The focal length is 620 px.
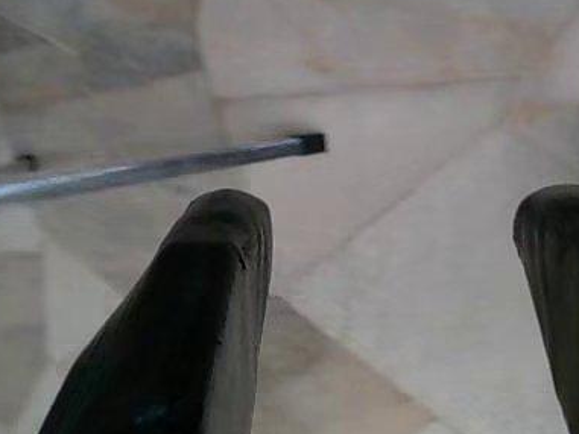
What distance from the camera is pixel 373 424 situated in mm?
749

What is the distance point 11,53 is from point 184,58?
0.282 meters

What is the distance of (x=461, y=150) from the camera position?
645 millimetres

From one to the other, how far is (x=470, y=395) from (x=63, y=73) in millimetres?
644

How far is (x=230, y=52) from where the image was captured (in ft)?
2.330

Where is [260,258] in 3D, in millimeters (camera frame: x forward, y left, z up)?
(92, 4, -6)

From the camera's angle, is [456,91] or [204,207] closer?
[204,207]

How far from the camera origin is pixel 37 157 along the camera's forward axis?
870 mm

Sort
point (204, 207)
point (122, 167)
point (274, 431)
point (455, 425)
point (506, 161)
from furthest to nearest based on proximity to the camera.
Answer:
point (274, 431), point (455, 425), point (506, 161), point (122, 167), point (204, 207)

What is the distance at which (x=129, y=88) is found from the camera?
2.557ft

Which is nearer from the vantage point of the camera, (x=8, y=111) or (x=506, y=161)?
(x=506, y=161)

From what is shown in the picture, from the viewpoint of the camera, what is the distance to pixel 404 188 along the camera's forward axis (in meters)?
0.674

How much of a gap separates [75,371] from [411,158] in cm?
62.3

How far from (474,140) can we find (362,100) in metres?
0.129

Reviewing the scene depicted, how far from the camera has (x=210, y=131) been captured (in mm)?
744

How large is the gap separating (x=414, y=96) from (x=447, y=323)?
0.838 feet

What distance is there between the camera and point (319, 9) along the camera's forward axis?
66.2cm

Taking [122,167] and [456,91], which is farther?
[456,91]

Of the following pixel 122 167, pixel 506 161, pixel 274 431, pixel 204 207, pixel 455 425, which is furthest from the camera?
pixel 274 431

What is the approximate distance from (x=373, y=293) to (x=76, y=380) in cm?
66.2

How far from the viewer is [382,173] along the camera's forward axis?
26.75 inches

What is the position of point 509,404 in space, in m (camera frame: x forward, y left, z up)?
(0.680, -0.245, -0.209)

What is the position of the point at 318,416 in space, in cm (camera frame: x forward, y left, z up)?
(77.5, -3.8, -24.4)
